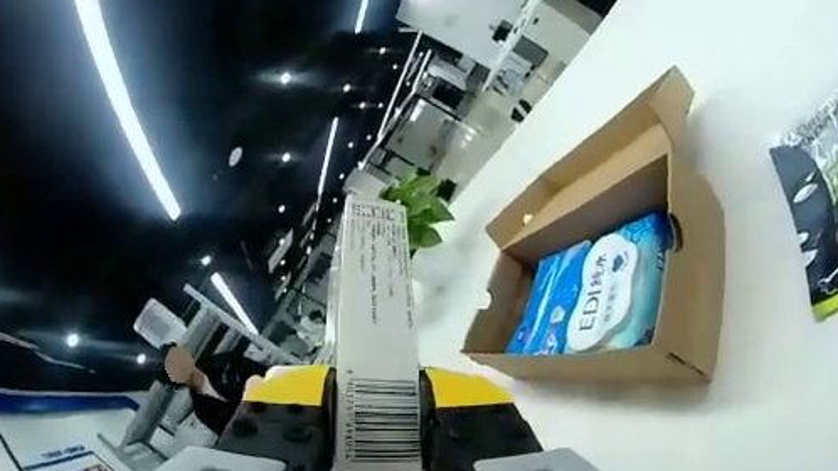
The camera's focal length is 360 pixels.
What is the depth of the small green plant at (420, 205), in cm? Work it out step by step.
Actual size ≈ 20.0 cm
Opposite edges: (405, 179), (440, 240)
Size in pixels = √((440 − 405)² + (240 − 179)²) = 70 px
Depth = focal length × actual size ÷ size in pixels = 360 × 20.0 ÷ 70 = 102.9 cm
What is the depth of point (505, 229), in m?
0.480
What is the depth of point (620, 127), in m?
0.357
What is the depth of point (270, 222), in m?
5.014
